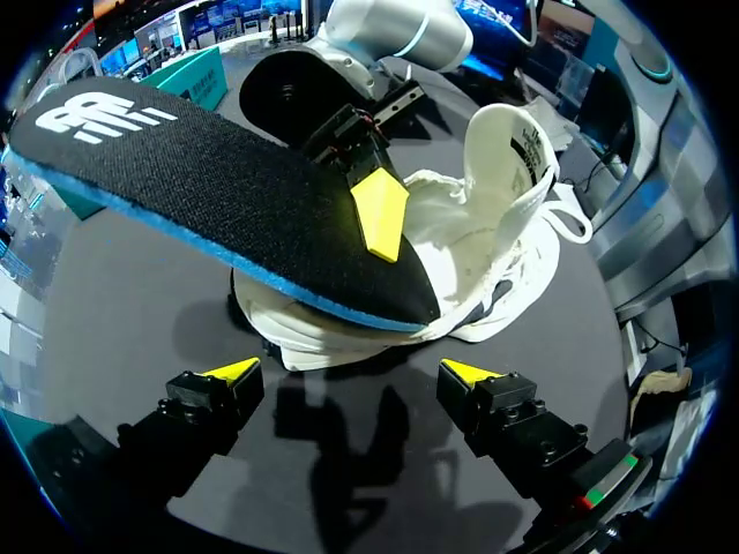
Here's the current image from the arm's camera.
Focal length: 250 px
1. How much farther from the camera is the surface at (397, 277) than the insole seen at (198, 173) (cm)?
6.1cm
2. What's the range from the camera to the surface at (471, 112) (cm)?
41.1cm
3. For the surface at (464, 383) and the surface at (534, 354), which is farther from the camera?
The surface at (534, 354)
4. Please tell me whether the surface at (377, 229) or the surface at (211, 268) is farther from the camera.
The surface at (211, 268)
